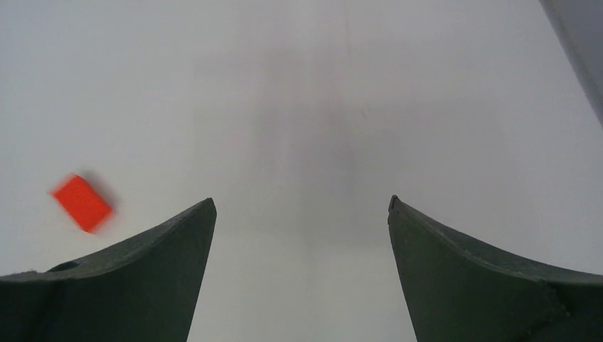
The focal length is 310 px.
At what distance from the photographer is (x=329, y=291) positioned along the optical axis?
0.742ft

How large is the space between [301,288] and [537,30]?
0.354 metres

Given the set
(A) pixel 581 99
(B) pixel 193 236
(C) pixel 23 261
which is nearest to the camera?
(B) pixel 193 236

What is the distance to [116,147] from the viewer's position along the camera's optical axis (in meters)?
0.281

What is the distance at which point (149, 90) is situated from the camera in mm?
305

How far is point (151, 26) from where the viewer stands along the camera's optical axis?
1.111ft

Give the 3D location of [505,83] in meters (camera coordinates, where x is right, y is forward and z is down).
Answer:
(0.195, 0.294, -0.084)

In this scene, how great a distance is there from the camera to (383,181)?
0.848 feet

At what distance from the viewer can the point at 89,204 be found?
0.246m

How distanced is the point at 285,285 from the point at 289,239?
0.034m

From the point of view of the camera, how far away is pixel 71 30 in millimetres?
340

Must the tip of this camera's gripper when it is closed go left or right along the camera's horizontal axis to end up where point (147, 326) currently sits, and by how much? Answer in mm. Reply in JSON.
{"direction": "left", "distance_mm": 42}

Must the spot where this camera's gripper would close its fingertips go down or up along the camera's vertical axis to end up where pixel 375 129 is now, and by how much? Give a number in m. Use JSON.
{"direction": "up", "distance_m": 0.055}

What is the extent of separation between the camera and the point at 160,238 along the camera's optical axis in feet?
0.308

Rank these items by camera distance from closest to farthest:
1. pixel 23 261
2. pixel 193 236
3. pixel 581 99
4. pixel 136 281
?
pixel 136 281 < pixel 193 236 < pixel 23 261 < pixel 581 99

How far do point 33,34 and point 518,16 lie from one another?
0.534 m

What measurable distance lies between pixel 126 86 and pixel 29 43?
138 mm

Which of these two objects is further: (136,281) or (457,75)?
(457,75)

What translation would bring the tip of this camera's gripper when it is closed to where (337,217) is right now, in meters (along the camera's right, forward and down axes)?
(0.028, 0.098, 0.021)

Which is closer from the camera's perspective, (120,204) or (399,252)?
(399,252)

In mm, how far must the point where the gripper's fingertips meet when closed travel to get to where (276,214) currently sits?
105

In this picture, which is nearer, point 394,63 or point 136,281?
point 136,281

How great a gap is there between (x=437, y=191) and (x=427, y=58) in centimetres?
14.2

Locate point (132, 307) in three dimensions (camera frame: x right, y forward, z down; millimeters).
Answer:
(-43, 77, 34)

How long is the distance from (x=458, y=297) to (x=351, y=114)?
221mm

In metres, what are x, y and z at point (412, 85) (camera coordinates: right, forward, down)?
(0.104, 0.296, -0.082)

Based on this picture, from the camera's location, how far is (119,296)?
0.233 ft
